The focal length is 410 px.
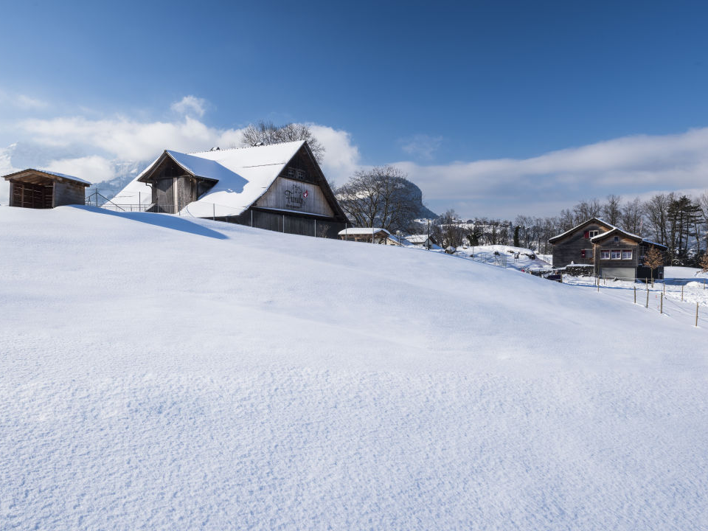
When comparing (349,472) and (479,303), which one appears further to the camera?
(479,303)

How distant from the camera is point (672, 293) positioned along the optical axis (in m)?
31.5

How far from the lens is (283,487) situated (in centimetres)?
301

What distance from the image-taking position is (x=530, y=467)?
354cm

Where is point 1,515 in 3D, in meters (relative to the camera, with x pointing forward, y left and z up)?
(2.49, 2.08, -1.48)

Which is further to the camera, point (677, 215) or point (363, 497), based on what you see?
point (677, 215)

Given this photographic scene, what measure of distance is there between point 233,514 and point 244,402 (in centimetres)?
147

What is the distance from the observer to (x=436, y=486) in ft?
10.5

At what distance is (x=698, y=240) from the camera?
74098 millimetres

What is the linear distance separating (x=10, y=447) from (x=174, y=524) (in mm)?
1487

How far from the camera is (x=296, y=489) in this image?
9.86ft

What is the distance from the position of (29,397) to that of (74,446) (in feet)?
3.16

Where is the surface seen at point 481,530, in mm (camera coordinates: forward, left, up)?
(2804, -875, -1810)

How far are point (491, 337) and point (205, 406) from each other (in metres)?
5.95

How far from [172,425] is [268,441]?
2.76 feet

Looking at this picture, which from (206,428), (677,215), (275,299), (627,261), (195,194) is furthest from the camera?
(677,215)

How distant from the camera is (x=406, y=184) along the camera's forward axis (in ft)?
220

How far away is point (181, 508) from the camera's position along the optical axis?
8.90 ft

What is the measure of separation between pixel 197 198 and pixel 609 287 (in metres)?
33.9

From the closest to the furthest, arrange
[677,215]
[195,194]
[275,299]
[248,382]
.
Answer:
[248,382] < [275,299] < [195,194] < [677,215]

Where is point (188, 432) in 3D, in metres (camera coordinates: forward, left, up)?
(3.53, 1.40, -1.41)

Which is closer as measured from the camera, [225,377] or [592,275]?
[225,377]

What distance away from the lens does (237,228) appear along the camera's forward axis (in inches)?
805
